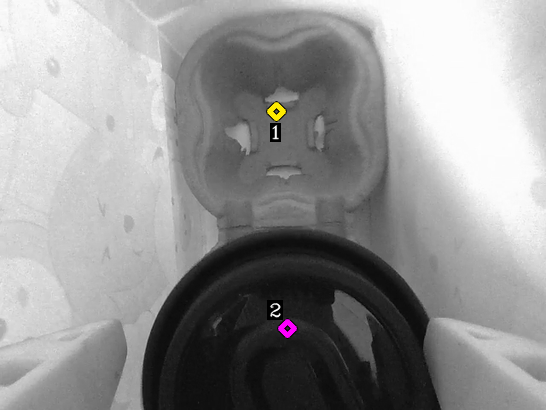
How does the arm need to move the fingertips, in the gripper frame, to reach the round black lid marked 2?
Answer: To bring the fingertips to the round black lid marked 2, the gripper must move 0.003 metres to the right, 0.004 metres up and 0.001 metres back.
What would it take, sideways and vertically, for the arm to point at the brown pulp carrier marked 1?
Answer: Along its own axes, the gripper should go toward the brown pulp carrier marked 1 by 0.002 metres to the right and 0.036 metres up.
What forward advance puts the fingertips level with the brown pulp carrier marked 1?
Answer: The forward offset of the brown pulp carrier marked 1 from the gripper's fingertips along the gripper's pointing direction is 0.148 metres.
